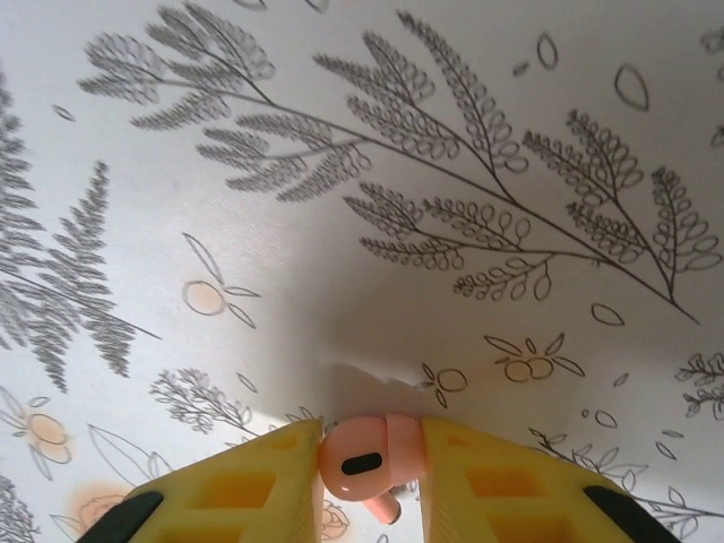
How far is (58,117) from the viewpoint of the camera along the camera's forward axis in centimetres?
7.8

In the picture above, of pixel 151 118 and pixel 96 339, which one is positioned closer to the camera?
pixel 151 118

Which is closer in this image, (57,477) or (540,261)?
(540,261)

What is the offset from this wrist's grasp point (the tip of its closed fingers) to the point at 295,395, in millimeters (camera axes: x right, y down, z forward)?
(-16, -9, 3)

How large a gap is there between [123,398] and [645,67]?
4.79 inches

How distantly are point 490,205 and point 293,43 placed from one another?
0.130ft

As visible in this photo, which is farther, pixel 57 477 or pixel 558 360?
pixel 57 477

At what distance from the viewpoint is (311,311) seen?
0.283ft

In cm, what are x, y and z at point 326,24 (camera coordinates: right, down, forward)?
(-0.6, -3.6, 6.5)

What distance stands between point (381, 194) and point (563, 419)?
0.058 metres

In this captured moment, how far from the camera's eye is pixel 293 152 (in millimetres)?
74

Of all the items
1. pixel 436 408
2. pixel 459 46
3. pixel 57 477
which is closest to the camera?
pixel 459 46

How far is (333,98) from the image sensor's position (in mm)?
69

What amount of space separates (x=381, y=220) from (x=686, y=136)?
0.047 meters

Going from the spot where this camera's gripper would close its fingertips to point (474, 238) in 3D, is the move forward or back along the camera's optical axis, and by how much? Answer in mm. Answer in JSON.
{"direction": "back", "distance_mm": 18}

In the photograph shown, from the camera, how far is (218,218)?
0.081 m

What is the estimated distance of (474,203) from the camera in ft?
0.238

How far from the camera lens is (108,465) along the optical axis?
0.383 ft

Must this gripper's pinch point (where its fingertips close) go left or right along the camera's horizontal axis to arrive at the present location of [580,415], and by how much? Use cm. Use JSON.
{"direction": "right", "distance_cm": 4.1}

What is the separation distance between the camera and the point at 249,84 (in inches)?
2.76

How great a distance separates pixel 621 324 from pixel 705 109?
0.036 metres

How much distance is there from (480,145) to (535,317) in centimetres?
3.2

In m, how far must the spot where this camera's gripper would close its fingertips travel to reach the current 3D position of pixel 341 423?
0.007

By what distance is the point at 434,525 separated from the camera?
3.14 inches

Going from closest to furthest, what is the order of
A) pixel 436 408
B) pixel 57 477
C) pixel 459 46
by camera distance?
pixel 459 46
pixel 436 408
pixel 57 477

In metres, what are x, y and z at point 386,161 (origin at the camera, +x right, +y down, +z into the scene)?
(0.003, -0.018, 0.072)

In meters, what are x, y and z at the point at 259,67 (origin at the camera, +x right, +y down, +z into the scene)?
(-0.017, -0.032, 0.069)
